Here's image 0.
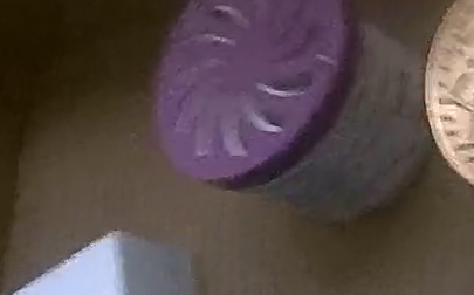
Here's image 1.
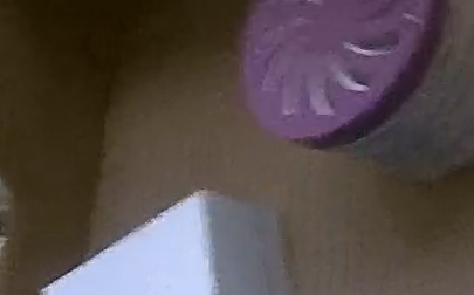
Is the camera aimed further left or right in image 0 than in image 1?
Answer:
right
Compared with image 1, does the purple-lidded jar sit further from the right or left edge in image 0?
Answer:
right
